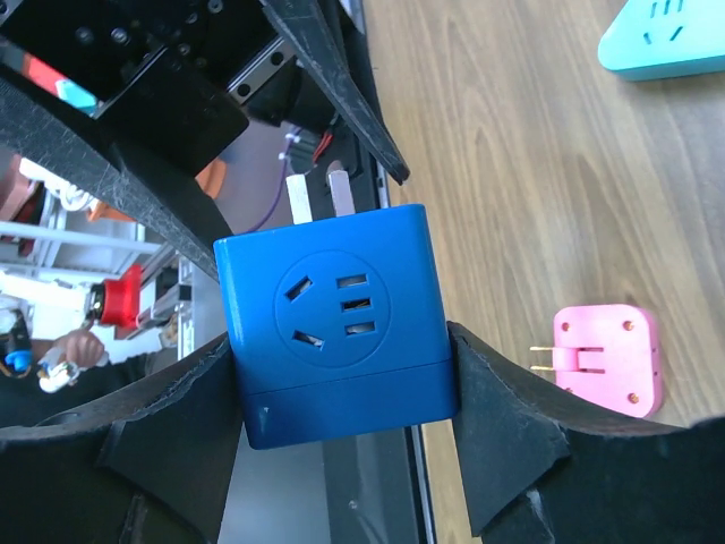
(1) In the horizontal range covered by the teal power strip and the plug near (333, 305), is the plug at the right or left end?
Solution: left
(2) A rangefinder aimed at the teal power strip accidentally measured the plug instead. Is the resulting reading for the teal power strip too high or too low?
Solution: too low
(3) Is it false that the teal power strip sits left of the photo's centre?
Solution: yes
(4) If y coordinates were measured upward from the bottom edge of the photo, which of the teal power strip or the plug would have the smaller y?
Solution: the plug
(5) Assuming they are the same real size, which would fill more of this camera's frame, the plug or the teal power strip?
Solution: the plug
